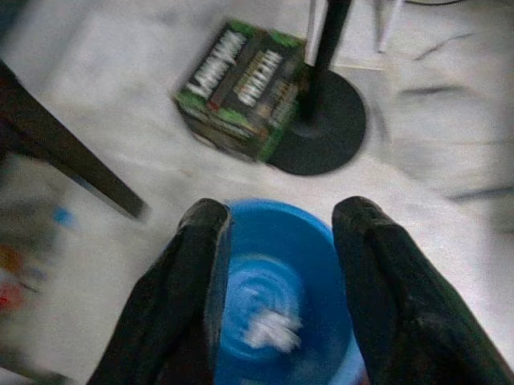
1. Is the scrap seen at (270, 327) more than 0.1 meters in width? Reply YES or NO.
NO.
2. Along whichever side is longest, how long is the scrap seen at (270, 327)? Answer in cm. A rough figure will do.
The longest visible dimension of the scrap seen at (270, 327) is 9 centimeters.
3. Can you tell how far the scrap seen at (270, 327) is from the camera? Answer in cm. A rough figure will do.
From the viewpoint of this photo, the scrap seen at (270, 327) is 59 centimeters away.
